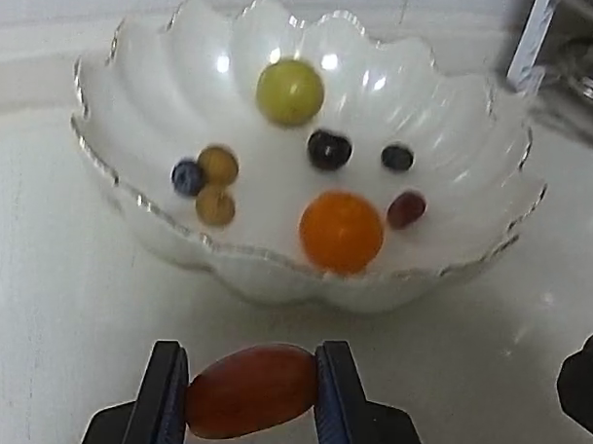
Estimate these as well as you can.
Given that the small red oblong tomato at x=264, y=386 won't move, must the white scalloped bowl at x=171, y=91 go left or right to reach it?
(1) right
(2) left
1
Does the yellow-green fruit at x=291, y=91 measure narrower than 0.078 m?
(1) Yes
(2) No
1
From the camera's view, to reach the white scalloped bowl at x=171, y=91, which way must the yellow-green fruit at x=291, y=91 travel horizontally?
(1) left
(2) right
1
is the small red oblong tomato at x=264, y=386 closer to the camera than the white scalloped bowl at x=171, y=91 or farther? select one please
(1) farther
(2) closer
2
